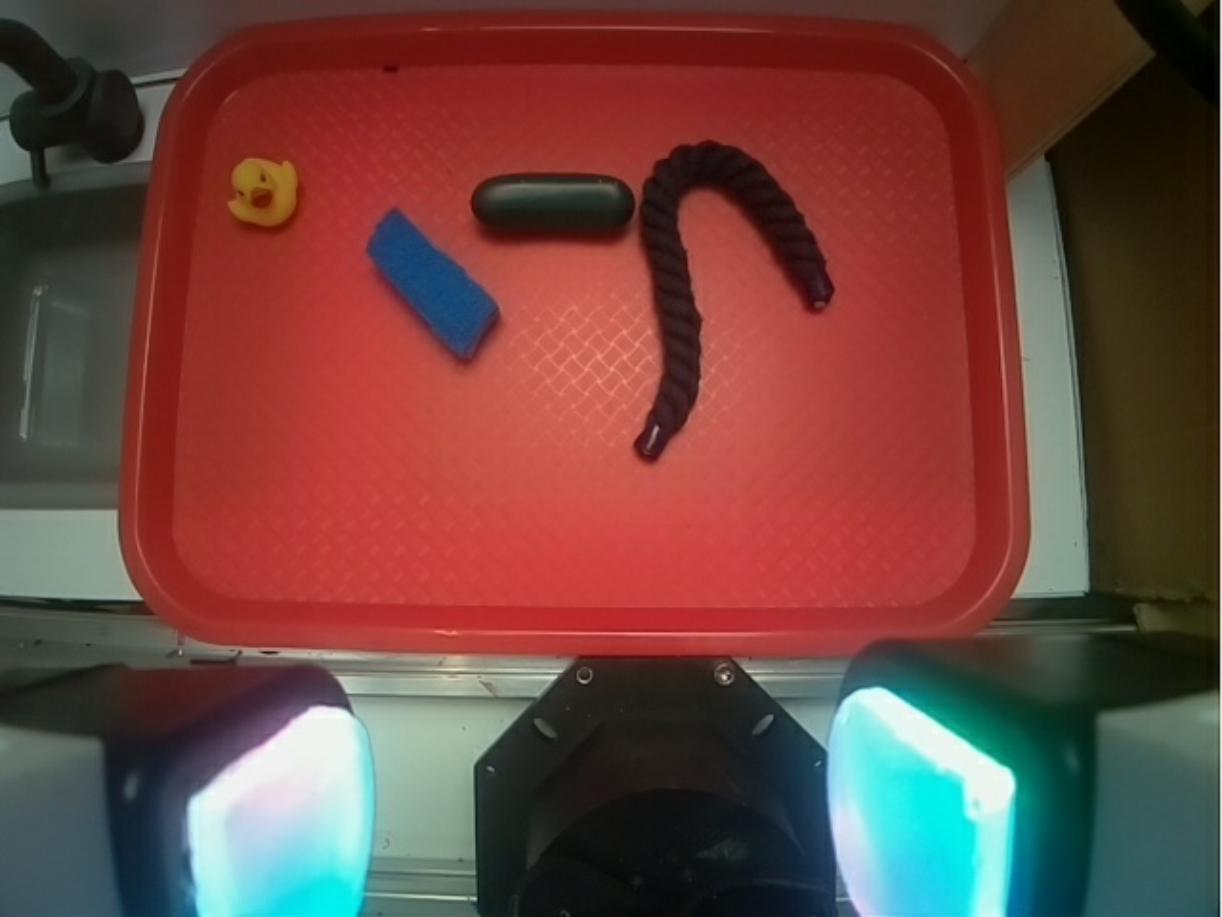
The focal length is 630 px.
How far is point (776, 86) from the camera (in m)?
0.306
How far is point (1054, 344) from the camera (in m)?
0.296
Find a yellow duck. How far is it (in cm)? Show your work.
Position in the image: (264, 186)
Edges: (234, 190), (297, 195)
Size in the image = √((297 - 234)² + (195 - 190)²) = 63 px
True size ≈ 2.9 cm
Depth = focal length × true size / size in the image = 630 × 2.9 / 63 = 29.0 cm
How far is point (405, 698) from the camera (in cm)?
29.0
